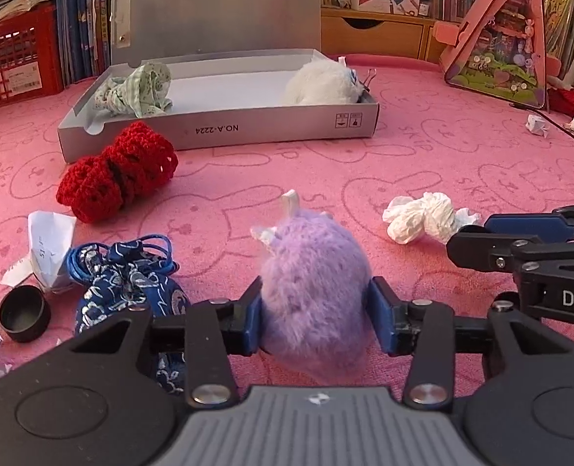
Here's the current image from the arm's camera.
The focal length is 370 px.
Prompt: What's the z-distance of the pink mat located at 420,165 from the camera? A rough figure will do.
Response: 12 in

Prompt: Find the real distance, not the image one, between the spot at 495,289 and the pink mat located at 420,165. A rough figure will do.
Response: 6 in

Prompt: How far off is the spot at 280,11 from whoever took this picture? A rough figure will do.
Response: 19 in

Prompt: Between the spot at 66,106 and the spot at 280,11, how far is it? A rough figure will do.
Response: 13 in

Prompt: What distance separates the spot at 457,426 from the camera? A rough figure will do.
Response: 2 in

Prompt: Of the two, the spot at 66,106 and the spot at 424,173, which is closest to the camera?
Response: The spot at 424,173

